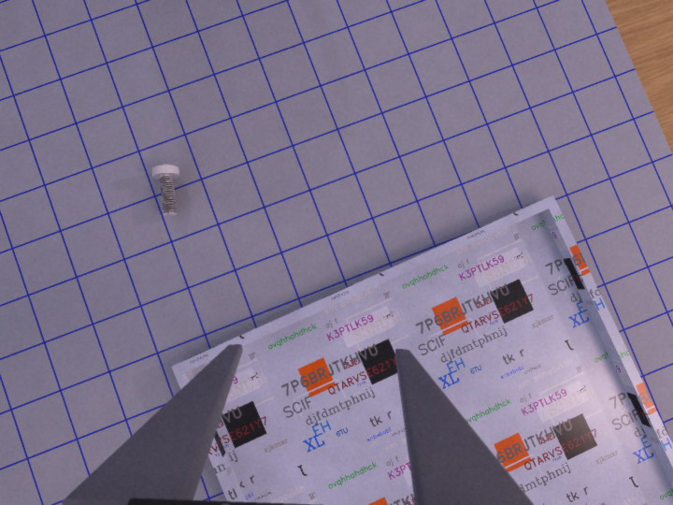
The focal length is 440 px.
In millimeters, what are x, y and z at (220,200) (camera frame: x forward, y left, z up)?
(268, 72, 32)

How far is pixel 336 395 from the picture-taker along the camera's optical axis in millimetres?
258

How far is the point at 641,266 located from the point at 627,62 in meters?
0.132

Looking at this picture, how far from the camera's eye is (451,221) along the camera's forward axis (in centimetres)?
27.1

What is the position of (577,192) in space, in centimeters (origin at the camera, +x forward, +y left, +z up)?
(27.4, -15.1, 3.8)

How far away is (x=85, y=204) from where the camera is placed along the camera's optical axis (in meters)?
0.266

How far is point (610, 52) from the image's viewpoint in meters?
0.282

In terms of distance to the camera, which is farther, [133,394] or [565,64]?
[565,64]

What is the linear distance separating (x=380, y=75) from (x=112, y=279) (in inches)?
8.19

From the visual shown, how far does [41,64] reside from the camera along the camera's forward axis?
0.271 metres

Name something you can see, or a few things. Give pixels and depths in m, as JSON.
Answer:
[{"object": "tray", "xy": [485, 350], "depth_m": 0.263}, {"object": "bolt", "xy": [166, 186], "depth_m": 0.257}]

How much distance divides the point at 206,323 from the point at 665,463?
28.4 centimetres

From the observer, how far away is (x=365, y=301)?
10.35 inches

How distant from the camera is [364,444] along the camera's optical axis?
0.257 m

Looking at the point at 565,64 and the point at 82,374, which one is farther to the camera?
the point at 565,64

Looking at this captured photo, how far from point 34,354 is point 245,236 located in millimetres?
142

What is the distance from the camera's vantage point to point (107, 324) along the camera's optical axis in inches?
10.26
